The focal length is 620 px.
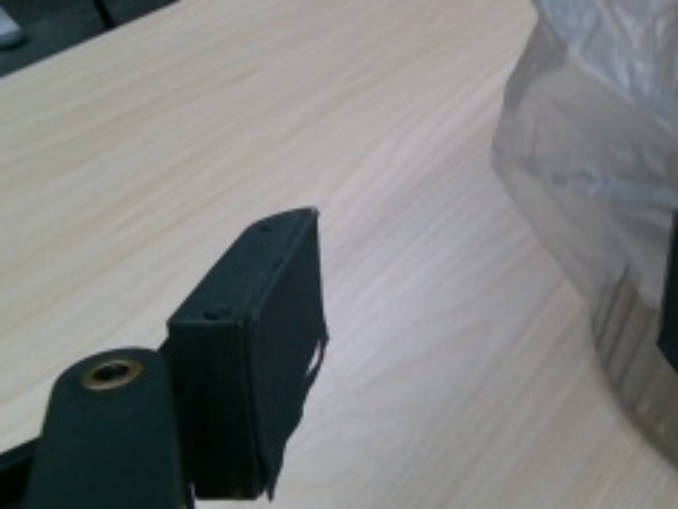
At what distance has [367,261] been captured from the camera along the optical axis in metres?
0.331

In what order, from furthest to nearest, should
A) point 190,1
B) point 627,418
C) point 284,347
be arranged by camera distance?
1. point 190,1
2. point 627,418
3. point 284,347

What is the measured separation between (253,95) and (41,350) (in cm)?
20.1

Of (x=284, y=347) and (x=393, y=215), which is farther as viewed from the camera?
(x=393, y=215)

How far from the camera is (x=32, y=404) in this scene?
0.302 m

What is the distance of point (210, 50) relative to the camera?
0.461 metres

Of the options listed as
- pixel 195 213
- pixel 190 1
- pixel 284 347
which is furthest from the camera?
pixel 190 1

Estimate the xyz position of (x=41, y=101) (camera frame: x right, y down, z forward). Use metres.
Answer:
(-0.191, -0.101, 0.437)

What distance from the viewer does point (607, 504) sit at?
0.799ft

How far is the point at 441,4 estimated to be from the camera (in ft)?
1.572

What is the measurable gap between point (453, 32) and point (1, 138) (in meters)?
0.308

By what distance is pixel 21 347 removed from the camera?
321 millimetres

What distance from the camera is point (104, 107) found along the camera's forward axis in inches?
16.89

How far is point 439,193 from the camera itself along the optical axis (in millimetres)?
356

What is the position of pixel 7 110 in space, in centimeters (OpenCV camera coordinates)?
(-21.0, -9.4, 43.4)

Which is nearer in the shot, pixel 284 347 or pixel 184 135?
pixel 284 347

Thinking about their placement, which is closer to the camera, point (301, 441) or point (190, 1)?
point (301, 441)

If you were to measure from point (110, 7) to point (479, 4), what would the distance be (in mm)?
1493

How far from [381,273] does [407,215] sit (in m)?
0.041

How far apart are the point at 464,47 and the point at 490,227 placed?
0.173m

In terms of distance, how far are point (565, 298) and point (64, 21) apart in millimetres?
1721

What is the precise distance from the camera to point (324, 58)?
1.459ft

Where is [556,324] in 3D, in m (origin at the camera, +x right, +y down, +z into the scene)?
(0.107, 0.035, 0.295)
